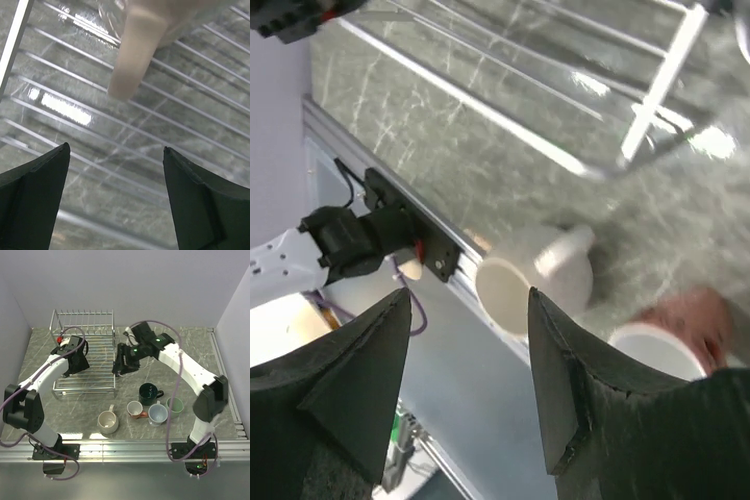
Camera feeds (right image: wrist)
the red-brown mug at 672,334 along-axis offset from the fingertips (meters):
0.041
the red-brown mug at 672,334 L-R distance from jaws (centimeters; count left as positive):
-12.4
